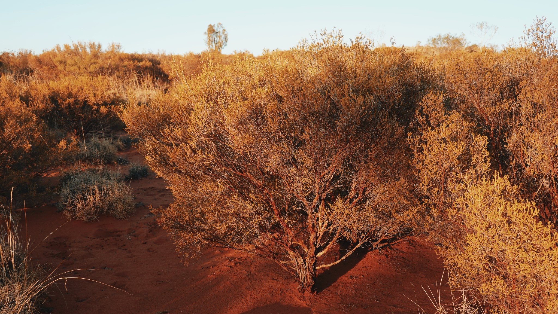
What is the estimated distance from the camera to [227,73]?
3.98m

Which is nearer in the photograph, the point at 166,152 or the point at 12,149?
the point at 166,152

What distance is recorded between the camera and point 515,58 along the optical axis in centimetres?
495

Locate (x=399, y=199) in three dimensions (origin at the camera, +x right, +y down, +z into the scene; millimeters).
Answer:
(1301, 461, 3504)

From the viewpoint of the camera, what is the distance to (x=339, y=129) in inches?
126

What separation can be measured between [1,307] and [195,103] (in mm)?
2865

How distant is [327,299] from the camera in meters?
3.89

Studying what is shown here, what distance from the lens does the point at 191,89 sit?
12.0 ft

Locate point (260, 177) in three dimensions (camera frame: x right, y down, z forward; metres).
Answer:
(-0.21, 0.24, 3.75)

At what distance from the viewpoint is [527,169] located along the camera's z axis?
140 inches

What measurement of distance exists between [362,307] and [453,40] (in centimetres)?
2804

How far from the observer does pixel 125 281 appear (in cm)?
447

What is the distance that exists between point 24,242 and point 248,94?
4.81m

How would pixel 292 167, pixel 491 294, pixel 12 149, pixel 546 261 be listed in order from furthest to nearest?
pixel 12 149 → pixel 292 167 → pixel 491 294 → pixel 546 261

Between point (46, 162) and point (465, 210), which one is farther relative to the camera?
point (46, 162)

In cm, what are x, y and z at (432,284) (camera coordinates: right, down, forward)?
(196, 164, 416)

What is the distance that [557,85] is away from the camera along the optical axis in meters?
3.51

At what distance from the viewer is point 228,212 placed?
3594 mm

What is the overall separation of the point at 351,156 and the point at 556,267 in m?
1.85

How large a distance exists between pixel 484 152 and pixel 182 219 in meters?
3.41

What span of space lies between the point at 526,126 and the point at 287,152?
278 cm

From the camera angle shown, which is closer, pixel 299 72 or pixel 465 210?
pixel 465 210

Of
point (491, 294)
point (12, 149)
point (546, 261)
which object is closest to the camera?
point (546, 261)
